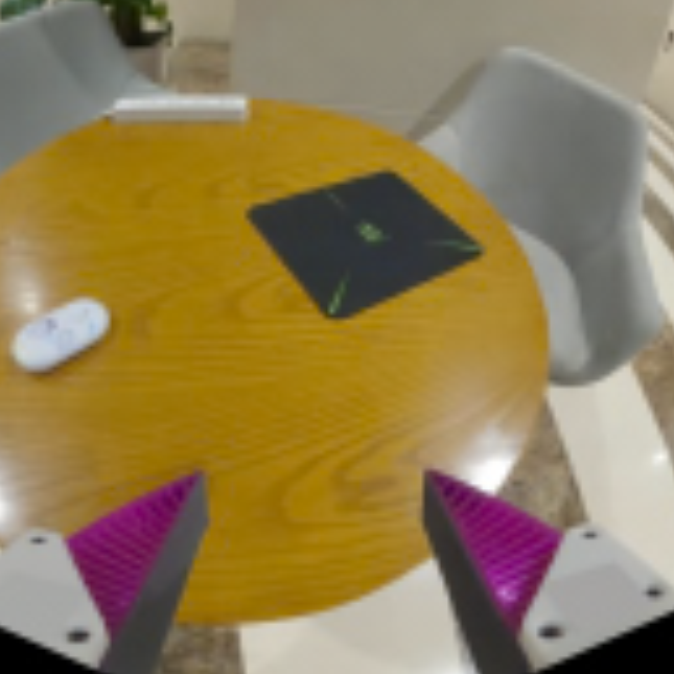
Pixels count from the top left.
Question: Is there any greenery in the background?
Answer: Yes, a plant at the top left.

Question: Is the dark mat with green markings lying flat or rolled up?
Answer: The mat is lying flat.

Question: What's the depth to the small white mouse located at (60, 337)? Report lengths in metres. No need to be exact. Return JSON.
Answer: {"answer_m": 0.37}

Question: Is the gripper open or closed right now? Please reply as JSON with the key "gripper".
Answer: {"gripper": "open"}

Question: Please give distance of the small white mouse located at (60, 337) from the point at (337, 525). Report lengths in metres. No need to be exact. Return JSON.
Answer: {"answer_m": 0.30}

